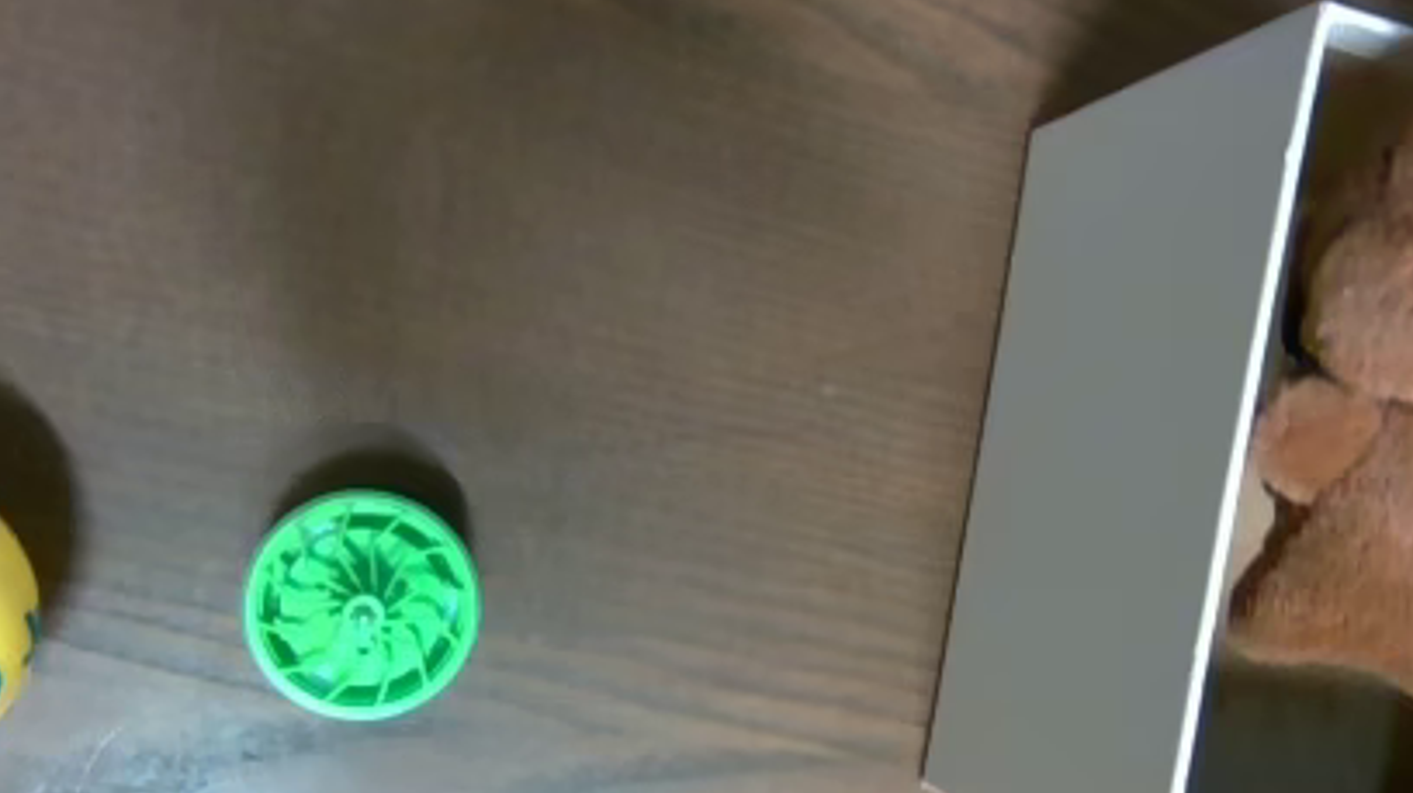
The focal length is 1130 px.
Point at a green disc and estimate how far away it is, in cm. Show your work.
Position in the image: (358, 604)
Edge pixels: (244, 606), (479, 606)
Size in pixels = 479 - 244 = 235 px
True size ~ 5.1 cm
Depth = focal length * true size / size in pixels = 1130 * 5.1 / 235 = 24.5 cm
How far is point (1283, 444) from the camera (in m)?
0.232
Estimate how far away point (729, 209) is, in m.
0.291
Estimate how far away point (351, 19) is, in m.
0.262
